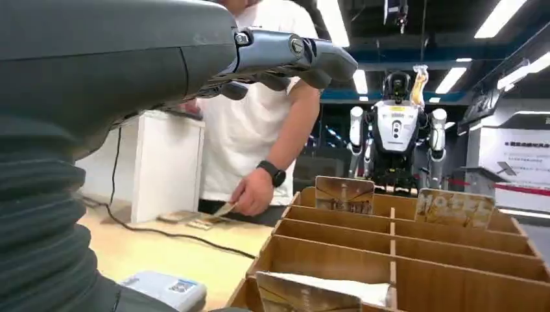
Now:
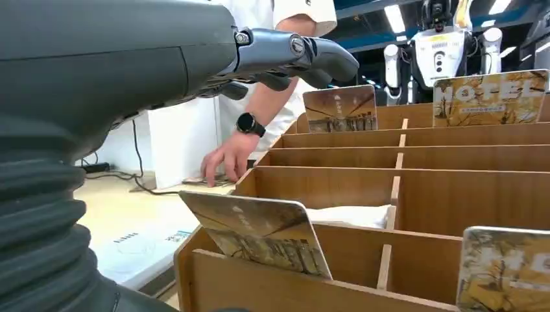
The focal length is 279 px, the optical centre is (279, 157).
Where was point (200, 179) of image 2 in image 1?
[176, 217]
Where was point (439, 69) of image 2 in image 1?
[395, 136]
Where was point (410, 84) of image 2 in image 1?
[367, 140]
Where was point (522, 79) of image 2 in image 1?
[478, 200]
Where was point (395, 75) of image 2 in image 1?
[359, 134]
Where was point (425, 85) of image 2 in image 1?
[383, 147]
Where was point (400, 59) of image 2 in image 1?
[363, 120]
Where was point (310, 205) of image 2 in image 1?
[321, 275]
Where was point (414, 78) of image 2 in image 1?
[372, 137]
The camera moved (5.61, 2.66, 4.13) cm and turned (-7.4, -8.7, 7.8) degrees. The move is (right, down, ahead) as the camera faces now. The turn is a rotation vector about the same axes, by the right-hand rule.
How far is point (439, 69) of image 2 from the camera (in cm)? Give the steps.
In image 1: (395, 136)
Lens distortion: small
Without the rotation = (395, 136) rotated by (7.4, 8.7, -7.8) degrees = (445, 76)
Disparity in y = 76 - 69 = 7 px, too small to triangulate
Depth ≈ 171.7 cm
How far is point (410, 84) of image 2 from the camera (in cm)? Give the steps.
In image 1: (367, 140)
Lens distortion: small
Without the rotation = (367, 140) rotated by (7.4, 8.7, -7.8) degrees = (413, 85)
Disparity in x = 413 - 410 = 3 px, too small to triangulate
Depth ≈ 180.4 cm
